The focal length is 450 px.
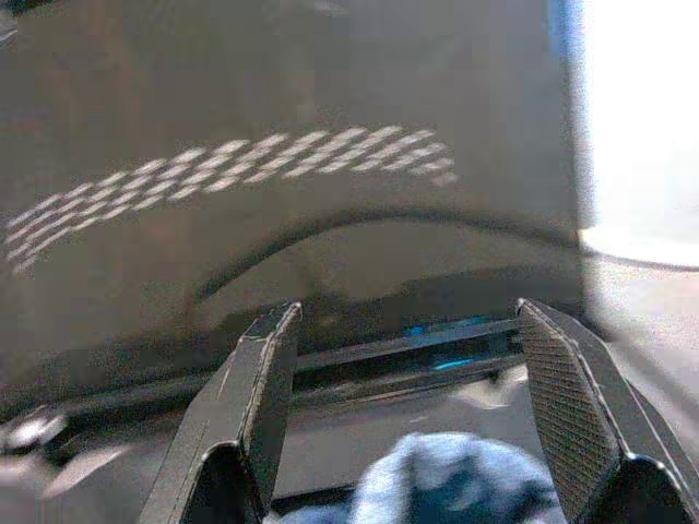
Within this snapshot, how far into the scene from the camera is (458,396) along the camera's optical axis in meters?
0.29

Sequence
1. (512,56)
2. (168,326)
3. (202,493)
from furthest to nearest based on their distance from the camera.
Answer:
(168,326) > (512,56) > (202,493)

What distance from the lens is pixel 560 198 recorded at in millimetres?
263

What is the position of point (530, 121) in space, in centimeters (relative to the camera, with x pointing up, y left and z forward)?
(7.8, -9.9, 24.7)

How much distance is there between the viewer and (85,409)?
31.1 cm

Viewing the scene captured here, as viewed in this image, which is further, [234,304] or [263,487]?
[234,304]

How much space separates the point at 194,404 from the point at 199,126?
0.672ft

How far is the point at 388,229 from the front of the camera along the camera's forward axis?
0.27 m

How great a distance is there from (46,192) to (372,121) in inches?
7.64

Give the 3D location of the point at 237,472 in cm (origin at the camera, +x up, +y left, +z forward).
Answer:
(-3.4, 1.9, 7.1)

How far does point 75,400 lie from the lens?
313 mm

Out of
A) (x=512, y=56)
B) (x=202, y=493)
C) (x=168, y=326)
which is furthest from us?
(x=168, y=326)

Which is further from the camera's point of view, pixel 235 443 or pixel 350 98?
pixel 350 98

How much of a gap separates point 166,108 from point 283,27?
7.7cm

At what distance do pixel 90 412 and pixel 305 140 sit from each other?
244mm

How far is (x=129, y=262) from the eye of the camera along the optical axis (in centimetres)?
27.5

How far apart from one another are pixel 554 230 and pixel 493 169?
2.18 inches

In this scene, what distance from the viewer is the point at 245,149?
0.820ft

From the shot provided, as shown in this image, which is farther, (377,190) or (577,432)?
(377,190)

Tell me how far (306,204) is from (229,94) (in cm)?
7.3

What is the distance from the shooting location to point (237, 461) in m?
0.07

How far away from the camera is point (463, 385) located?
0.946 feet

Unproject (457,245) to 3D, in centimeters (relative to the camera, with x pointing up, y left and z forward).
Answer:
(1.0, -6.4, 27.3)
